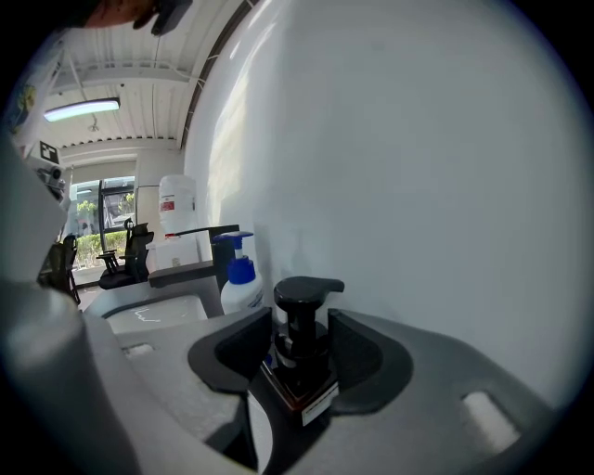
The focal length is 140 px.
Could you estimate how far the spot at pixel column 357, row 233 is from the camera?
4.6 inches
Is there a dark bottle in view? Reply YES or NO.
YES
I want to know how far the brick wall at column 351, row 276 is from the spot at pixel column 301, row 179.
not visible
